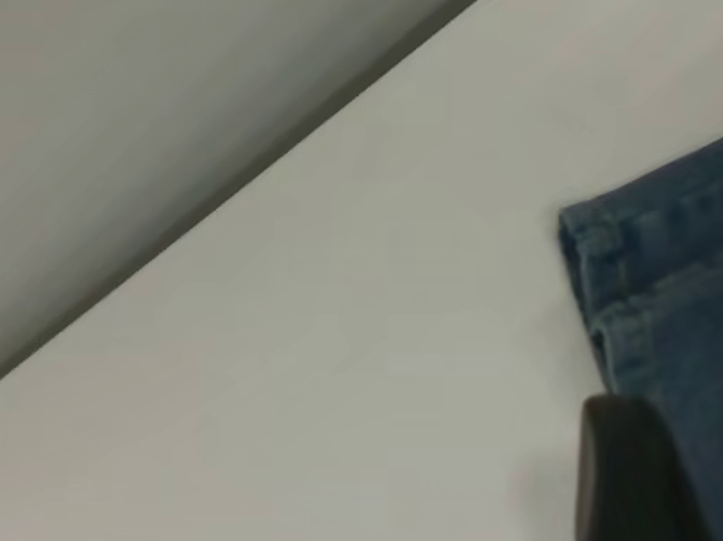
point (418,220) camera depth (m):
0.415
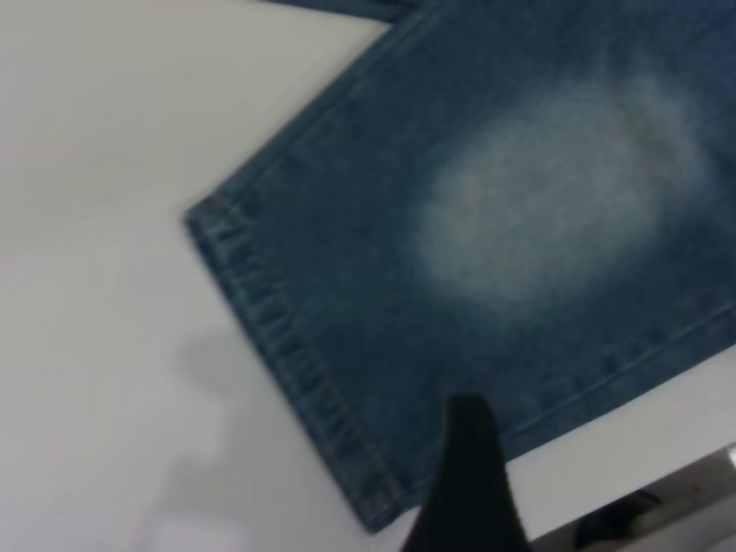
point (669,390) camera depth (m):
0.348
